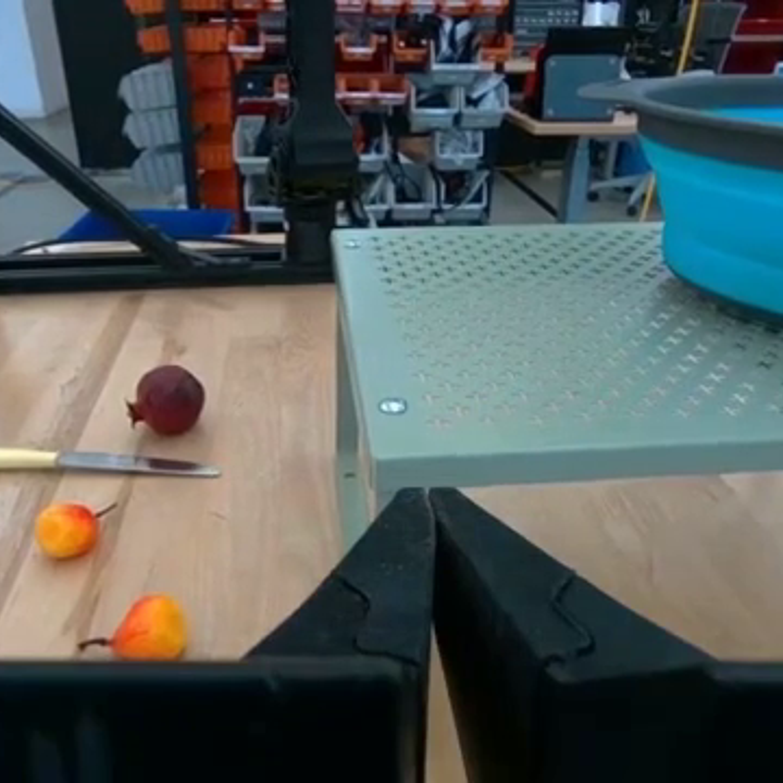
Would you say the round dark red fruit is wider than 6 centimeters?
Nope
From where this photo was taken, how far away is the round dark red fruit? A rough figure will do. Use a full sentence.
In camera coordinates, the round dark red fruit has a depth of 48 centimeters.
